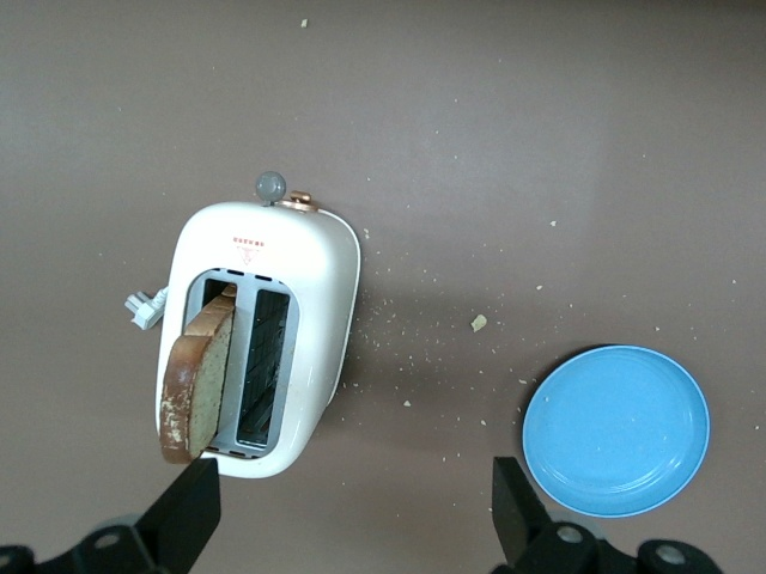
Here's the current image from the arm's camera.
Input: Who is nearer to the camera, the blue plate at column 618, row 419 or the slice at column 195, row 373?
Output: The slice.
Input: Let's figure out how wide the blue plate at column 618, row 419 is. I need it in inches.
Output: ~7.7 inches.
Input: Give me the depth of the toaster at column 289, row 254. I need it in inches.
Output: ~13.5 inches.
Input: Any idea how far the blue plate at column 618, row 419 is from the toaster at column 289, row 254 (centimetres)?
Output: ~40.8 centimetres.
